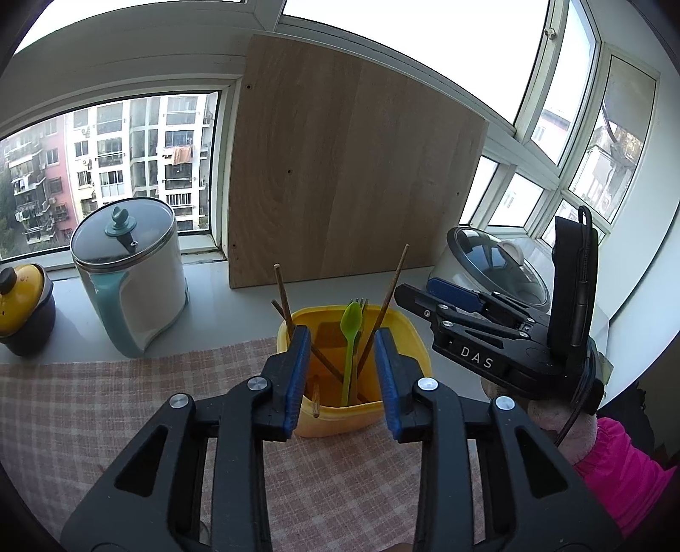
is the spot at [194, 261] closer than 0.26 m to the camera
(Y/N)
N

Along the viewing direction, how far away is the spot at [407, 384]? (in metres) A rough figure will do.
0.08 m

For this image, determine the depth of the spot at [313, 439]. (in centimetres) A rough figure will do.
27 cm

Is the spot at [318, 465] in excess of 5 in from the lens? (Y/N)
Y

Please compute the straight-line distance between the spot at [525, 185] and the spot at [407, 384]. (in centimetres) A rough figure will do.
137 cm

